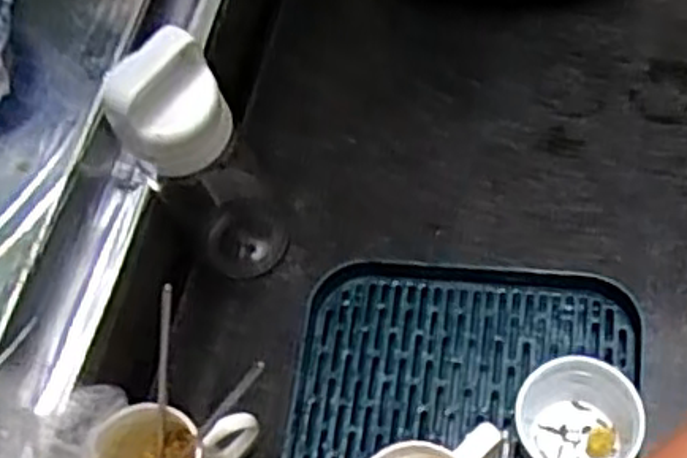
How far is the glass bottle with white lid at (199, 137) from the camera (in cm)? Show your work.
Edges: (137, 49), (248, 280)
Real size ≈ 17.9 cm
Size in the image = √((248 − 137)² + (280 − 49)²) = 256 px
Focal length ≈ 890 px
Depth = focal length × real size / size in the image = 890 × 17.9 / 256 = 62.2 cm
